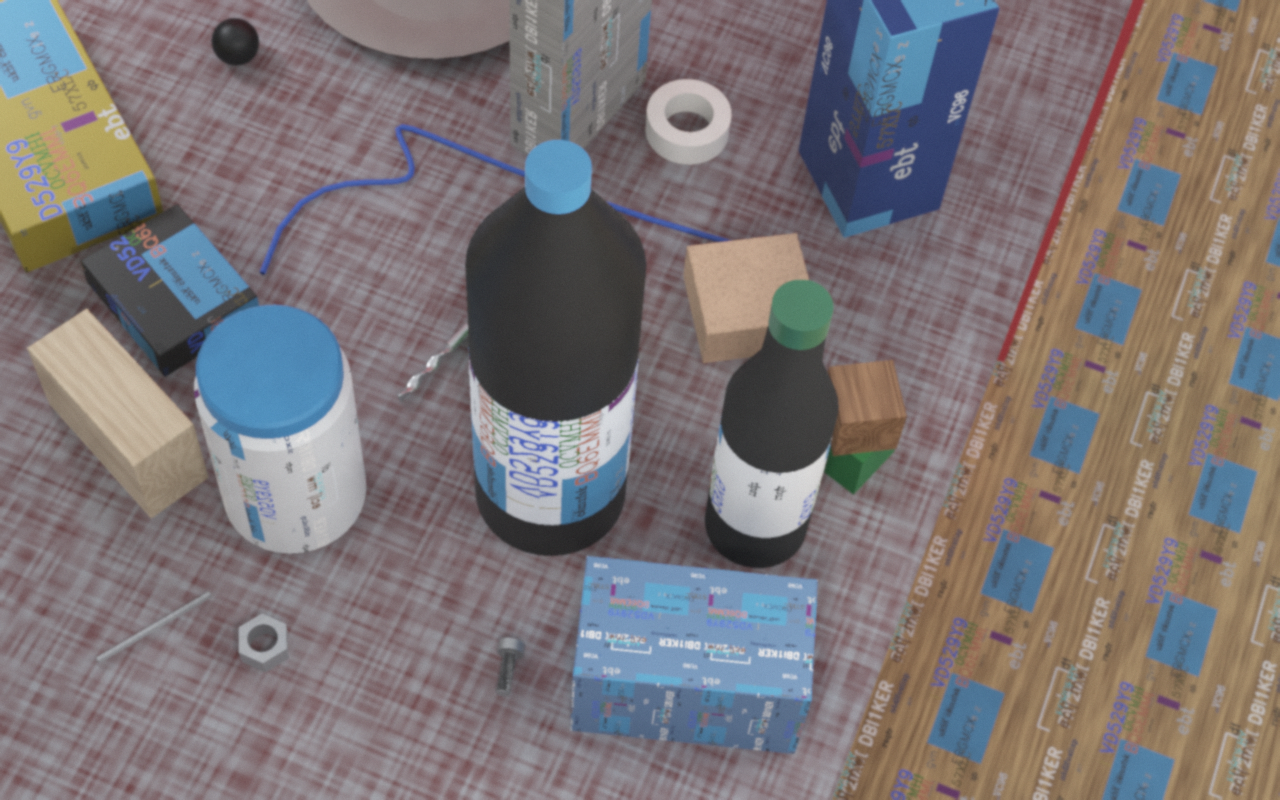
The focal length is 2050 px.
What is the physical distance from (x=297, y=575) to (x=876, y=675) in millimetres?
331

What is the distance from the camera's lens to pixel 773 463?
3.499 feet

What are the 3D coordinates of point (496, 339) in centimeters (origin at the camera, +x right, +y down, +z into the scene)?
(-6.9, -2.9, 98.9)

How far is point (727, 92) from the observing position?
4.426 ft

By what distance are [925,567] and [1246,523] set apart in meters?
0.342

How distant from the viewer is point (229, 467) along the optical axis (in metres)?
1.086

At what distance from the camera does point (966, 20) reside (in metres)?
1.141

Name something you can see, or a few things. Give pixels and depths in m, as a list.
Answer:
- ball (235,41): 1.316 m
- block (119,412): 1.133 m

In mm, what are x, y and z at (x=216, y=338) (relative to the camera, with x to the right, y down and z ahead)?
(-220, -32, 1065)

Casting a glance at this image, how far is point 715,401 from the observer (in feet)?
4.033

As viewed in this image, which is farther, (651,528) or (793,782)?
(651,528)

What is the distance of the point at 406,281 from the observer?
49.68 inches

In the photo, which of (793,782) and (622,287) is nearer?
(622,287)

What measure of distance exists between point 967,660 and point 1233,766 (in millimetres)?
271

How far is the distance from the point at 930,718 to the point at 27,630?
107.0cm

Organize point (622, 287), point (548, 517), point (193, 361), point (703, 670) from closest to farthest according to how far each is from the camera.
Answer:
point (622, 287)
point (703, 670)
point (548, 517)
point (193, 361)

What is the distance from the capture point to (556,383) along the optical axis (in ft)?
3.299

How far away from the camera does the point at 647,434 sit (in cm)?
121.5
